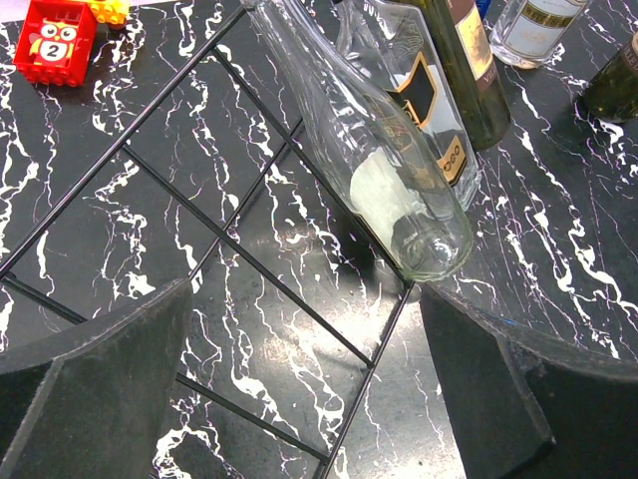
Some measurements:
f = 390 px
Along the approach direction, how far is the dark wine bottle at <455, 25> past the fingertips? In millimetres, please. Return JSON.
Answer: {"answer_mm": 289}
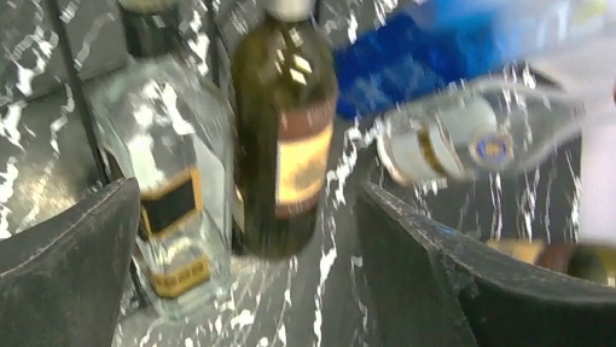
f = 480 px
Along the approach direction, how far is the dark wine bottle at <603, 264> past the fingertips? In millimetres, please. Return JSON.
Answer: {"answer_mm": 71}
